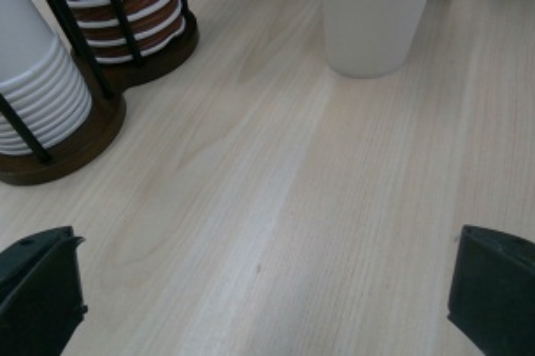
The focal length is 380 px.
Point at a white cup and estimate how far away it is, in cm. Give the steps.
Location: (370, 27)
Opposite edges: (325, 38), (411, 38)
Size in the image = 411 - 325 = 86 px
True size: about 5.2 cm
Depth = focal length * true size / size in the image = 380 * 5.2 / 86 = 23.0 cm
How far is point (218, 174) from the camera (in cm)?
22.3
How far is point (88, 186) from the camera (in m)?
0.233
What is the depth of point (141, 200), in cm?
22.0
